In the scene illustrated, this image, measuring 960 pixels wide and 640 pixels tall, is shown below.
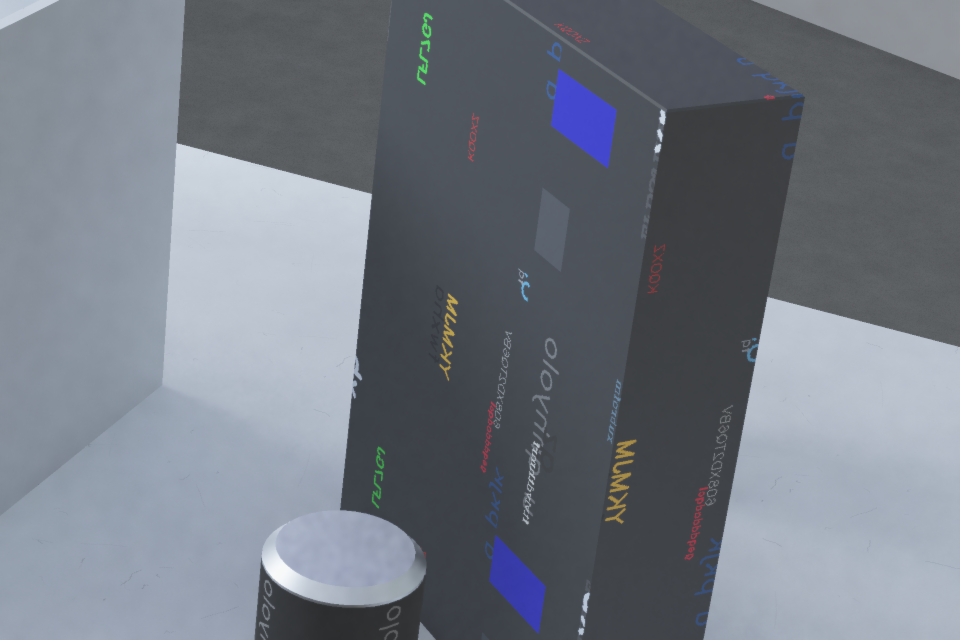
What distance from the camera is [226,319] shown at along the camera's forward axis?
1.181 metres

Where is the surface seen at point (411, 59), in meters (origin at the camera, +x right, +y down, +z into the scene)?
(-0.026, -0.099, 0.905)

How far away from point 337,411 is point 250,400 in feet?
0.135

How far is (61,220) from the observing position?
98.0 centimetres

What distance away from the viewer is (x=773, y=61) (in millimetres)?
3763

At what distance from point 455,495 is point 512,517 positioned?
1.71 inches

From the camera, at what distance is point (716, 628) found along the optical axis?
3.232 feet

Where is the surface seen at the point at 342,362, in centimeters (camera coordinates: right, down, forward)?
(-6.7, 2.1, 115.5)

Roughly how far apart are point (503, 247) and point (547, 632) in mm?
142

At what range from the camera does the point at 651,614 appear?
86.4 cm

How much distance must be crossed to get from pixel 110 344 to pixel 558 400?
28.4cm

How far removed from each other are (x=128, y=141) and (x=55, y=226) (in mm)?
60

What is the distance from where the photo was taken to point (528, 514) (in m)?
0.874

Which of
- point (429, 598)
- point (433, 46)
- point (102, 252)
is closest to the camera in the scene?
point (433, 46)

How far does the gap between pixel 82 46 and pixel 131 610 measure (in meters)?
0.227

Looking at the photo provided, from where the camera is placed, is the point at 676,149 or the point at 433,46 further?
the point at 433,46

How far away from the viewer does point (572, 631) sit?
85.7 centimetres

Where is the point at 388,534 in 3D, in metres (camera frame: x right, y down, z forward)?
(-0.030, 0.070, 0.771)

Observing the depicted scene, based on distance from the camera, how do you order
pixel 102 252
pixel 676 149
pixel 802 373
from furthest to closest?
pixel 802 373
pixel 102 252
pixel 676 149

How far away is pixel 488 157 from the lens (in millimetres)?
864

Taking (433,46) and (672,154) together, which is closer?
(672,154)

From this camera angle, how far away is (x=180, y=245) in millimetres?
1250
